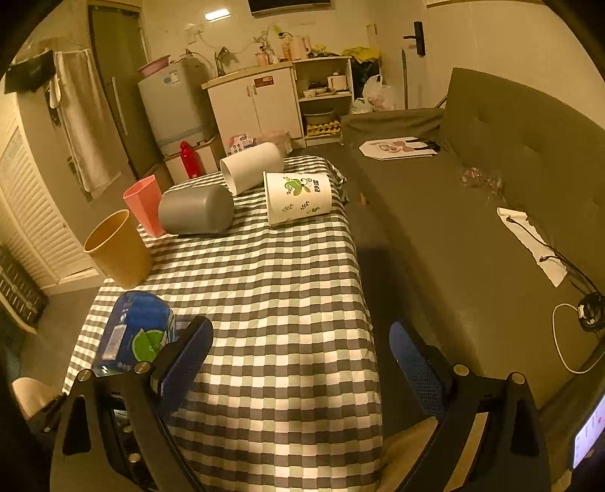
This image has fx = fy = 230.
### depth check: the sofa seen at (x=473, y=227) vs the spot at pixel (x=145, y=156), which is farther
the spot at pixel (x=145, y=156)

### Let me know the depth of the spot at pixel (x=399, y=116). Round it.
0.9 metres

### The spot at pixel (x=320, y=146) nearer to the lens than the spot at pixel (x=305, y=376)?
no

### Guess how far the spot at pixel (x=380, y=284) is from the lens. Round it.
0.8 metres

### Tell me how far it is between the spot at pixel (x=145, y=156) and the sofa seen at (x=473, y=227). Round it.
2.2 metres

